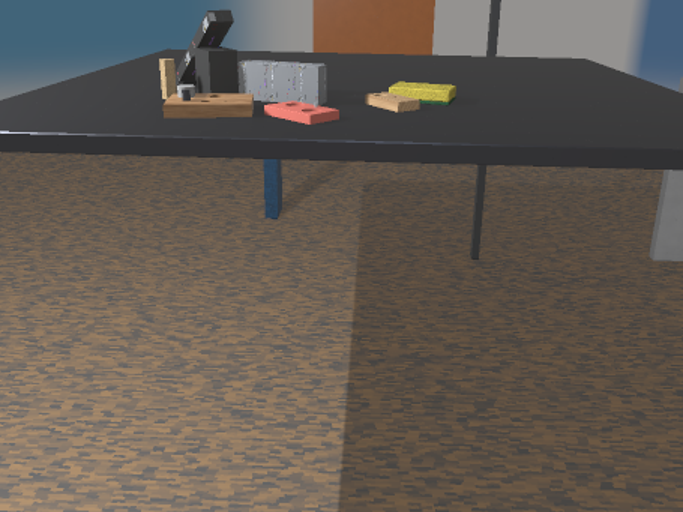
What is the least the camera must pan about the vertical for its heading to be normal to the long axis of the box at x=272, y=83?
20°
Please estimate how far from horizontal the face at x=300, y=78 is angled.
90°
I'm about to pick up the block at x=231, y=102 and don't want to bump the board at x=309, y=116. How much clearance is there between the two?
2 cm
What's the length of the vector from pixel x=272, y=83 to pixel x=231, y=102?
14 cm
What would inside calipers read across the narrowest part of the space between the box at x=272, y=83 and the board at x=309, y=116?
5 cm
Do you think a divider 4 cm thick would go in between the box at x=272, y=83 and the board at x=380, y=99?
yes
